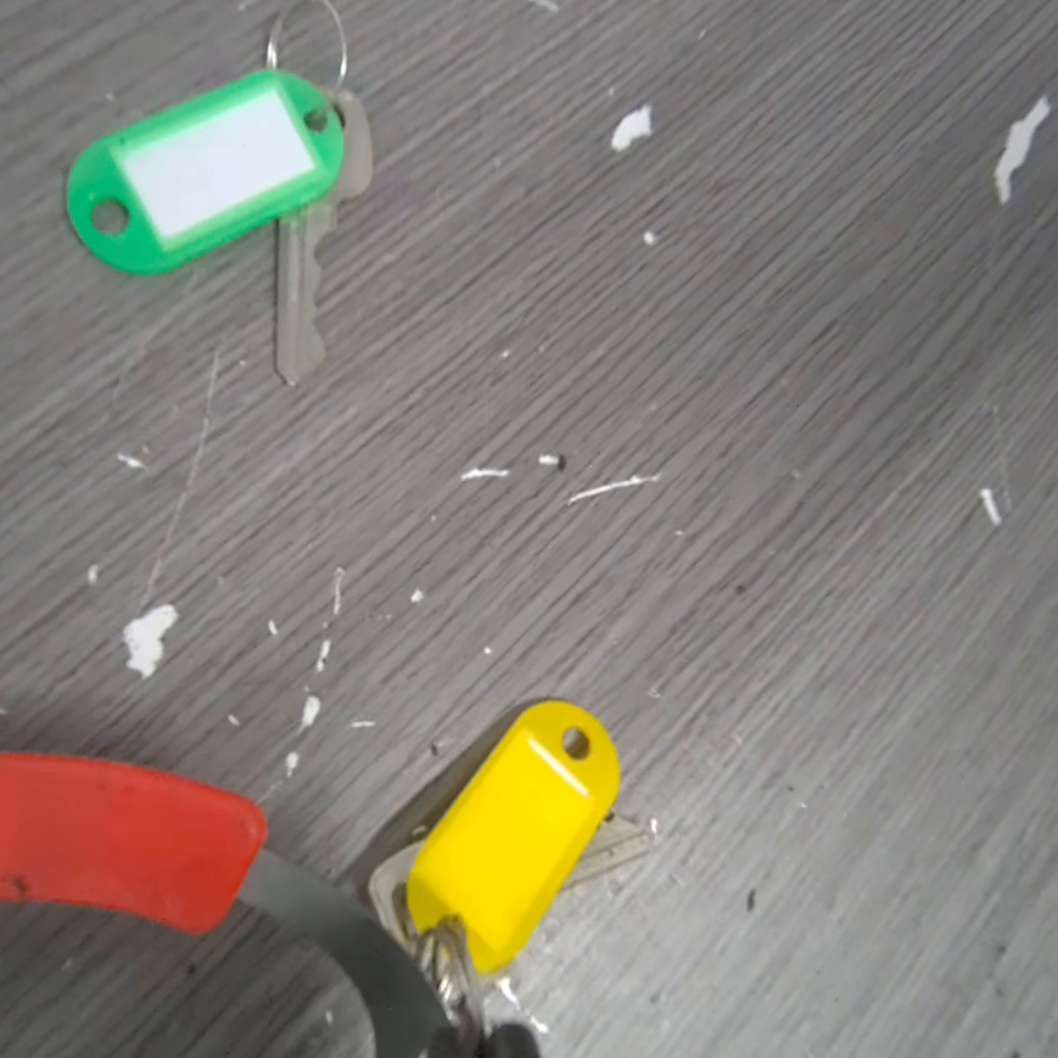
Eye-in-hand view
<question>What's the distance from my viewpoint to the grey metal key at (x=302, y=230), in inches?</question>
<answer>5.8</answer>
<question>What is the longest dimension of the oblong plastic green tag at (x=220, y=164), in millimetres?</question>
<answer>49</answer>
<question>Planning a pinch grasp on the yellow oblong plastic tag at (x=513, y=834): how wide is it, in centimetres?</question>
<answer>2.2</answer>
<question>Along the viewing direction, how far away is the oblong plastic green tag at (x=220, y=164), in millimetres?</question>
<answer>140</answer>
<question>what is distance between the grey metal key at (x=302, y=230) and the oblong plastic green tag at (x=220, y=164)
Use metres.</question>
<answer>0.016</answer>
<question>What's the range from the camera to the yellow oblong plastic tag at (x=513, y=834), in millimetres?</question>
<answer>138</answer>
